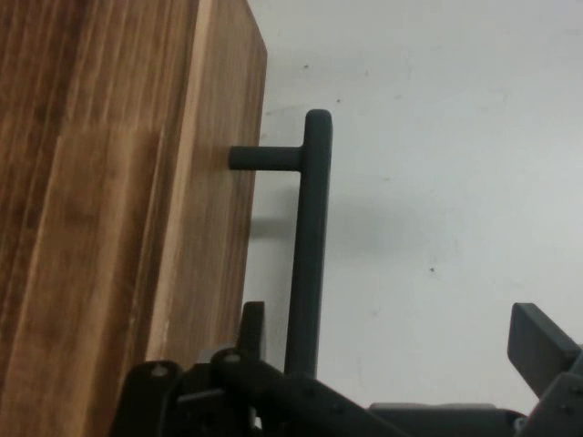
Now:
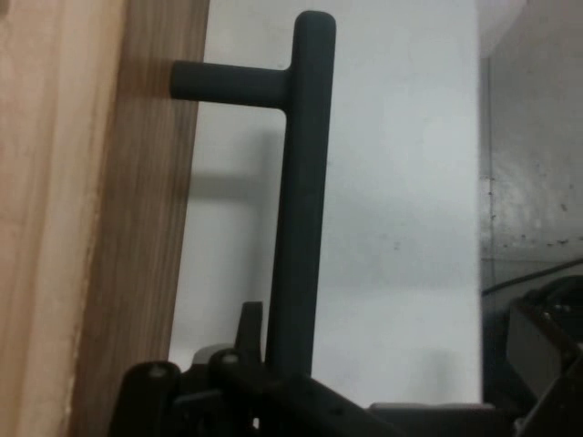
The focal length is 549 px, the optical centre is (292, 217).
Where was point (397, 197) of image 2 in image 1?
out of view
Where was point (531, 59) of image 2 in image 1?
out of view
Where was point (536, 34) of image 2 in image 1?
out of view
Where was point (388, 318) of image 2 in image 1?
out of view
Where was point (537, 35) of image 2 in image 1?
out of view
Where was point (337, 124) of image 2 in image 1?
out of view
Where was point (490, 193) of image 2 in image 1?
out of view
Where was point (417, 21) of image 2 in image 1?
out of view
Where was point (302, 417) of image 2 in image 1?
on the gripper
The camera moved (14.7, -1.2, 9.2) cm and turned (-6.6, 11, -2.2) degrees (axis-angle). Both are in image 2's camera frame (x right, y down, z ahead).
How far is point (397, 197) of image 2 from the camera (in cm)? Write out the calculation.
In image 1: out of view, so can't triangulate
Depth ≈ 26.1 cm
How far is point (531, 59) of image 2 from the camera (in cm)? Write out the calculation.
In image 1: out of view, so can't triangulate
Depth ≈ 87.4 cm
